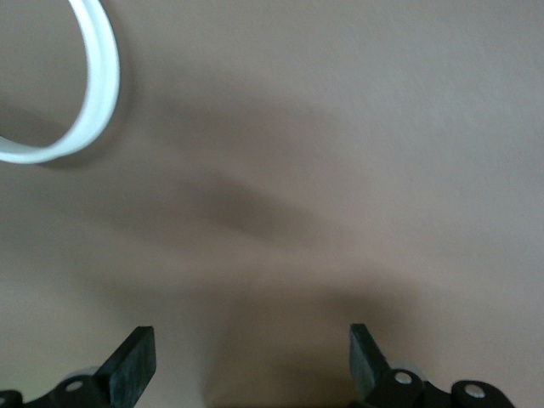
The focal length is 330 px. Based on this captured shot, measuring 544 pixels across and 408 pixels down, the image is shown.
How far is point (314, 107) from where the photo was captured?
240 mm

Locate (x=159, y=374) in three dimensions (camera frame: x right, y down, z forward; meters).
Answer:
(-0.122, 0.176, 0.345)

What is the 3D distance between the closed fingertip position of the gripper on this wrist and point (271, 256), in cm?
12.2

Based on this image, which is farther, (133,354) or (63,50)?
(63,50)

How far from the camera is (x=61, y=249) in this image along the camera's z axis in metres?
0.305

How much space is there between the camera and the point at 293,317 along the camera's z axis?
0.993 ft

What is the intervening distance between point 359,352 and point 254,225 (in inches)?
6.35

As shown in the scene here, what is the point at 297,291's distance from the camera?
293mm

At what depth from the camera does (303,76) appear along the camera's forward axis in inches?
9.21

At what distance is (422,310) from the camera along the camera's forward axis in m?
0.286

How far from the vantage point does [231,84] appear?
0.789 ft

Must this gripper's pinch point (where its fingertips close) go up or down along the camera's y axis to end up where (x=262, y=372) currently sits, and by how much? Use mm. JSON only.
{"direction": "down", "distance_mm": 103}

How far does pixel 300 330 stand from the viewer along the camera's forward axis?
0.306 meters

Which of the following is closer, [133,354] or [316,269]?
[133,354]

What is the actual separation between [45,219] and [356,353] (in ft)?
0.965

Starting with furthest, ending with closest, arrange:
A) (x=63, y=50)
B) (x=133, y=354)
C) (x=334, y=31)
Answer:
(x=63, y=50)
(x=334, y=31)
(x=133, y=354)

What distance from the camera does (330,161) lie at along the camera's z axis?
9.90 inches

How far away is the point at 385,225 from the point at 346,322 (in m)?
0.099

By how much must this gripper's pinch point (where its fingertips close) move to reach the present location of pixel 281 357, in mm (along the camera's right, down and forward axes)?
(17, 84, 155)

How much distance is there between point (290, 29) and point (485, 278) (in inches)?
9.77

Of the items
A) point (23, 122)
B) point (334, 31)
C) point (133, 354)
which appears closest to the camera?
point (133, 354)

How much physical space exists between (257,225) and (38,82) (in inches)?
8.06

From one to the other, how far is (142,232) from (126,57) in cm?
14.2

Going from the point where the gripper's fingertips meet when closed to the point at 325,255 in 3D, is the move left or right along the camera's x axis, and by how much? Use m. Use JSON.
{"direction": "right", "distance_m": 0.053}

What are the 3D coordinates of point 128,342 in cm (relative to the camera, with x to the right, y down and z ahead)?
(-5.9, 5.4, 13.2)

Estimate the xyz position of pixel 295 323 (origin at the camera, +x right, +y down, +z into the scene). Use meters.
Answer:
(0.019, 0.107, 0.305)

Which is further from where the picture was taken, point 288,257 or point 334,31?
point 288,257
